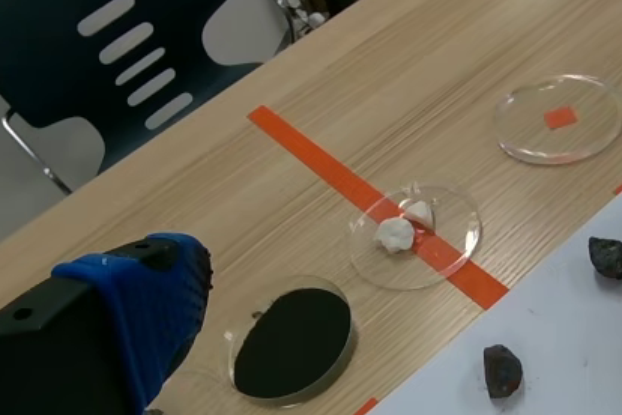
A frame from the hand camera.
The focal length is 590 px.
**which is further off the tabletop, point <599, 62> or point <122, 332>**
point <122, 332>

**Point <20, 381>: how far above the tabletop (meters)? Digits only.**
0.244

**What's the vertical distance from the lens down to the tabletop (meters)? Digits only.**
0.294

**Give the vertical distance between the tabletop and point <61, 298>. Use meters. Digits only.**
0.242

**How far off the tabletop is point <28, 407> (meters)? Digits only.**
0.241

